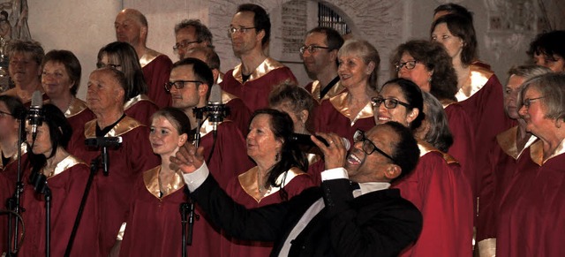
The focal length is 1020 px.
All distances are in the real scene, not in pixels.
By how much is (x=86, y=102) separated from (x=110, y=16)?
210 centimetres

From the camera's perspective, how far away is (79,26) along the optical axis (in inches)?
392

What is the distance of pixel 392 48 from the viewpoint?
10.9m

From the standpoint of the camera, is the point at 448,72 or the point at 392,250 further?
the point at 448,72

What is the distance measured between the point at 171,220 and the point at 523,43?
21.8 ft

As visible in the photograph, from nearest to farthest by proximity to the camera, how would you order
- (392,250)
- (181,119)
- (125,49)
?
1. (392,250)
2. (181,119)
3. (125,49)

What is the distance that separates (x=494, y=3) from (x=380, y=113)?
6.32 m

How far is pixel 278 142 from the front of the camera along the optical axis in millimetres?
5809

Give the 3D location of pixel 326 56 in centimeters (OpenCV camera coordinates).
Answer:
(34, -55, 786)

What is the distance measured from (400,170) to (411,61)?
204cm

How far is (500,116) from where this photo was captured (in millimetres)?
6953

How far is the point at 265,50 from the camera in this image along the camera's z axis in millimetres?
8219

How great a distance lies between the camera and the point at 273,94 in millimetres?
6699

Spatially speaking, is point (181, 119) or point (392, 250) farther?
point (181, 119)

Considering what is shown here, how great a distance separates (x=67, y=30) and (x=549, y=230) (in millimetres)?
6111

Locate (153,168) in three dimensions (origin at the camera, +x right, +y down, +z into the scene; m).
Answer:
(-0.84, 0.26, 6.64)

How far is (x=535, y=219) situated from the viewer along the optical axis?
525 centimetres

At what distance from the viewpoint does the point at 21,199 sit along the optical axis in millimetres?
6699

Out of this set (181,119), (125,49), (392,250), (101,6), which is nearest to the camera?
(392,250)

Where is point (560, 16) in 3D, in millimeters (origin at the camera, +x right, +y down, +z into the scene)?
(3329, -1344, 12234)

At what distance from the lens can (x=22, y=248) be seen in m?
6.56

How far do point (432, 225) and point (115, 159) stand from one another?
2.66 meters

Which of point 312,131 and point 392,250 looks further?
point 312,131
